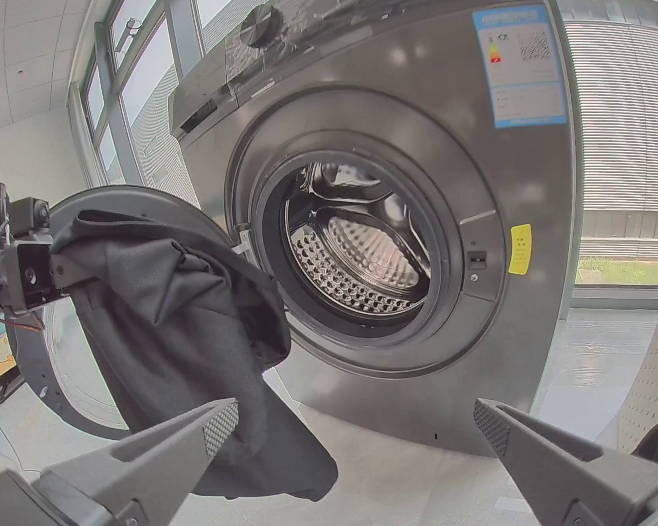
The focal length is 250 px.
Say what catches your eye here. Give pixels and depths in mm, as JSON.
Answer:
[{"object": "dark grey garment", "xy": [172, 329], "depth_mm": 184}]

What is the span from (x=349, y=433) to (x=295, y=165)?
60.9cm

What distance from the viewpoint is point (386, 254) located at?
63.4cm

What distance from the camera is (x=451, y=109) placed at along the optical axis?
198mm

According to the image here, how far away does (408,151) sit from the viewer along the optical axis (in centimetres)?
24.6

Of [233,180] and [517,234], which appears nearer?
[517,234]

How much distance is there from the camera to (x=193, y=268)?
189mm

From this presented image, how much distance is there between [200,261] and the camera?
19.4cm

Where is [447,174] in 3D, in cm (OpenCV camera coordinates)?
(11.9, -9.1, 23.4)

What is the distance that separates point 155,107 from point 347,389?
88.30 inches

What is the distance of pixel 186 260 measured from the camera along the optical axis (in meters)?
0.183

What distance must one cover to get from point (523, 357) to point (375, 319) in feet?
0.832

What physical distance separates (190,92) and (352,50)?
1.004 feet

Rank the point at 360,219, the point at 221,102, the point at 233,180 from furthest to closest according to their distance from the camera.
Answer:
the point at 360,219
the point at 233,180
the point at 221,102

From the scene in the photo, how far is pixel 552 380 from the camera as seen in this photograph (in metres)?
0.476

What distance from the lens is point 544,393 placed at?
45.9cm

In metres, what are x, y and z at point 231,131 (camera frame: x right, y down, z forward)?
(-0.151, -0.201, 0.354)
